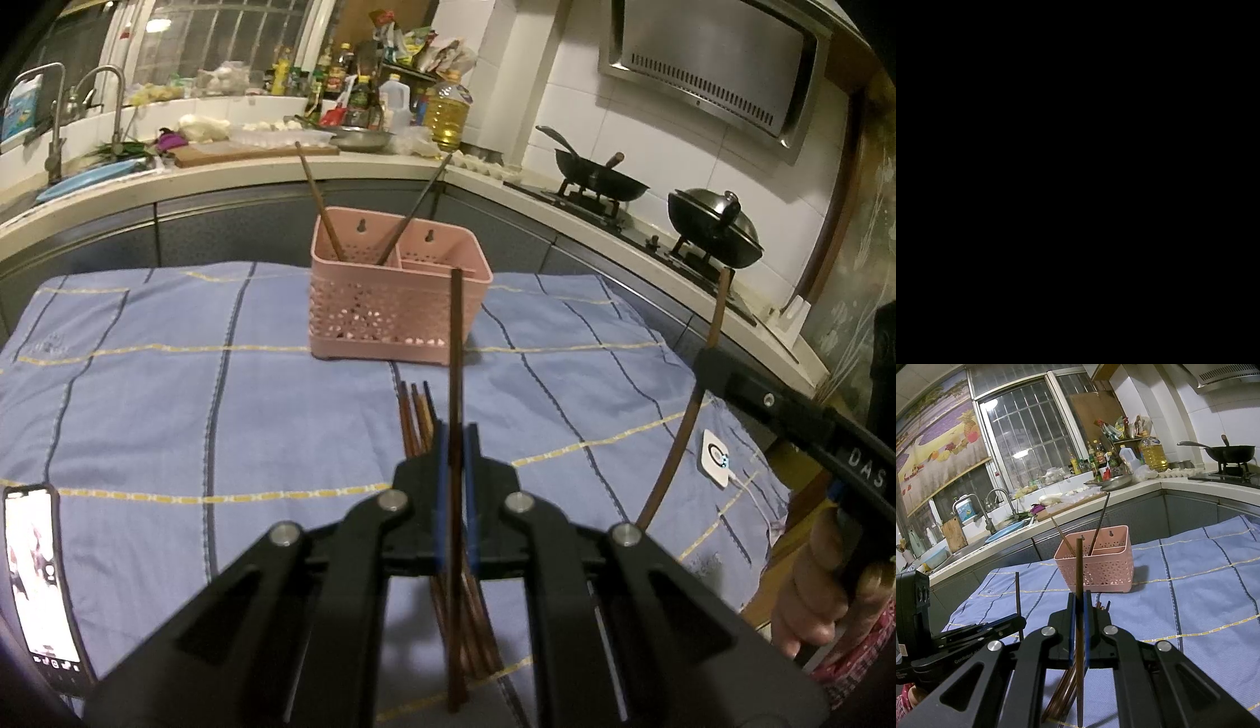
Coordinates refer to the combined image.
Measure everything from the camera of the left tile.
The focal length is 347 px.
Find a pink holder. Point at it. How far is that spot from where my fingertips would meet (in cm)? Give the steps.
Where the fingertips would meet: at (453, 444), depth: about 13.1 cm
Pink holder: at (392, 302), depth: about 29.5 cm
Ahead = object depth - fingertip depth = 29.5 - 13.1 = 16.4 cm
Right of the fingertips: about -5.3 cm
Down from the fingertips: about -7.9 cm
Straight-line distance = sqrt(ahead^2 + right^2 + down^2) = sqrt(16.4^2 + (-5.3)^2 + (-7.9)^2) = 19.0 cm
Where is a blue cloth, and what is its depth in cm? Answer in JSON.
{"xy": [167, 404], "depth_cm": 20.7}
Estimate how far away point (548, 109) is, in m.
1.088
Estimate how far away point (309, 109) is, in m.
0.880
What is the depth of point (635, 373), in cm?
46.3
